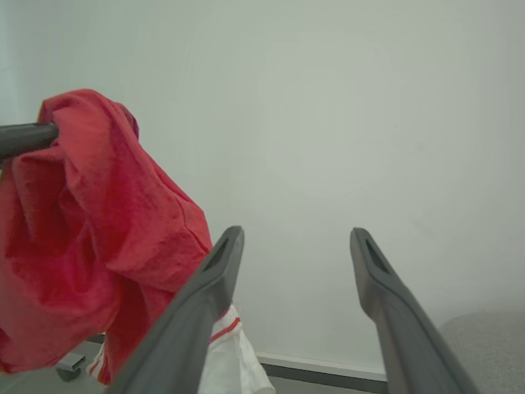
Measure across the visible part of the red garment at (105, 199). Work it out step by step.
Real size ≈ 15.7 cm
Edge pixels: (91, 334), (116, 103)
Apparent size = sqrt((116 - 91)^2 + (334 - 103)^2) = 232 px
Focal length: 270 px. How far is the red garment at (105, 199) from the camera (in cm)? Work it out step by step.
Depth = focal length * real size / apparent size = 270 * 15.7 / 232 = 18.3 cm
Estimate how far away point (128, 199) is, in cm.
17.8
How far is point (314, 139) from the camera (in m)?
0.543
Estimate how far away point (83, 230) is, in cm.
17.7
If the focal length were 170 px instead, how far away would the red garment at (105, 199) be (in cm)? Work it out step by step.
Depth = focal length * real size / apparent size = 170 * 15.7 / 232 = 11.5 cm
